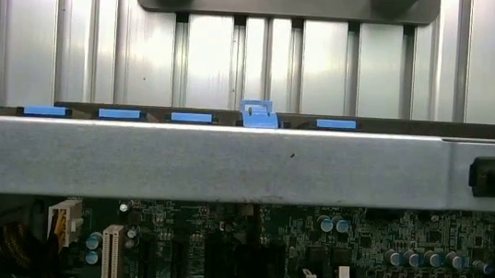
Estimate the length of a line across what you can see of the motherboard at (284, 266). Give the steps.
Physical span ≈ 27.6 cm
Edge pixels: (62, 266), (493, 266)
Apparent span = 493 - 62 = 431 px
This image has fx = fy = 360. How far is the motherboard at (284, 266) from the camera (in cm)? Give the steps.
Depth = focal length * physical span / apparent span = 360 * 27.6 / 431 = 23.1 cm
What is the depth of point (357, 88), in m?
0.25
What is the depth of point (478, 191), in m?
0.08
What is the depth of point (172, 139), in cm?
7.9
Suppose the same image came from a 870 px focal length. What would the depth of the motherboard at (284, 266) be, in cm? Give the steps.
Depth = focal length * physical span / apparent span = 870 * 27.6 / 431 = 55.7 cm
